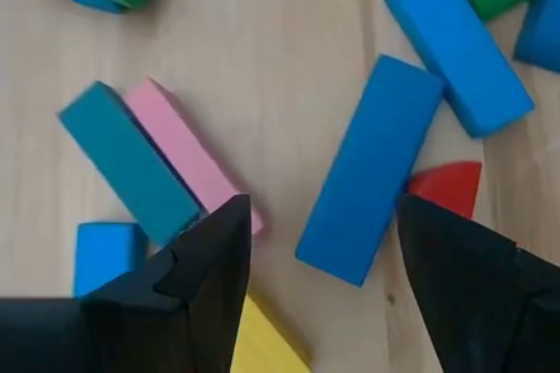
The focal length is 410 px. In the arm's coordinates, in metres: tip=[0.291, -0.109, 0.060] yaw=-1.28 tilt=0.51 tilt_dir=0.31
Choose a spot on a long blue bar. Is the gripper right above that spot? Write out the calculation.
Long blue bar: at (371, 170)
Going straight down, the gripper lands at: (312, 219)
Error right in the picture ~ 0.023 m
Error up in the picture ~ 0.018 m
Picture right, in the arm's axes = (cos(yaw), sin(yaw)) = (cos(-1.28), sin(-1.28)) = (0.287, -0.958)
Picture up, in the arm's axes = (-sin(yaw), cos(yaw)) = (0.958, 0.287)
Move = error right * picture right + error up * picture up = 0.023 * (0.287, -0.958) + 0.018 * (0.958, 0.287) = (0.024, -0.017) m
New position = tip + move = (0.291, -0.109) + (0.024, -0.017) = (0.315, -0.126) m
Distance to move = sqrt(0.024**2 + (-0.017)**2) = 0.029 m
Lined up (within 0.02 m)? 0.029 >= 0.02, so no
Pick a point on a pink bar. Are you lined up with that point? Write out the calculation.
Pink bar: at (192, 155)
Going straight down, the gripper lands at: (312, 219)
Error right in the picture ~ -0.046 m
Error up in the picture ~ 0.024 m
Picture right, in the arm's axes = (cos(yaw), sin(yaw)) = (cos(-1.28), sin(-1.28)) = (0.287, -0.958)
Picture up, in the arm's axes = (-sin(yaw), cos(yaw)) = (0.958, 0.287)
Move = error right * picture right + error up * picture up = -0.046 * (0.287, -0.958) + 0.024 * (0.958, 0.287) = (0.010, 0.051) m
New position = tip + move = (0.291, -0.109) + (0.010, 0.051) = (0.301, -0.058) m
Distance to move = sqrt(0.010**2 + 0.051**2) = 0.052 m
Lined up (within 0.02 m)? 0.052 >= 0.02, so no
